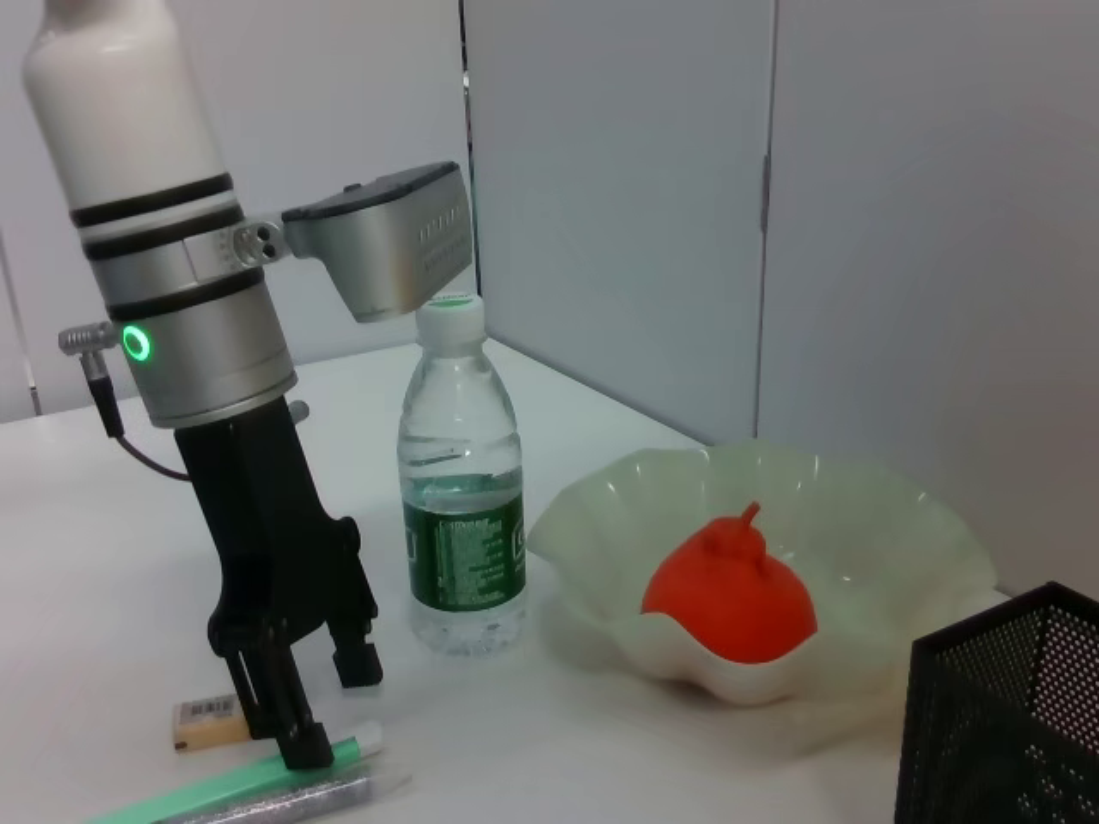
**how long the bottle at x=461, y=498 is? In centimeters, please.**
I'd guess 17.9 centimeters.

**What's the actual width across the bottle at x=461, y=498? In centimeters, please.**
Close to 5.9 centimeters.

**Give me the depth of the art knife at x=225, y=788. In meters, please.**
Around 0.427 meters.

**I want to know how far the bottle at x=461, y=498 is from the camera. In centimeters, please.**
48.8 centimeters from the camera.

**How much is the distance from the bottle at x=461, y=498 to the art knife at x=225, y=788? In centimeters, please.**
Around 15.6 centimeters, point to point.

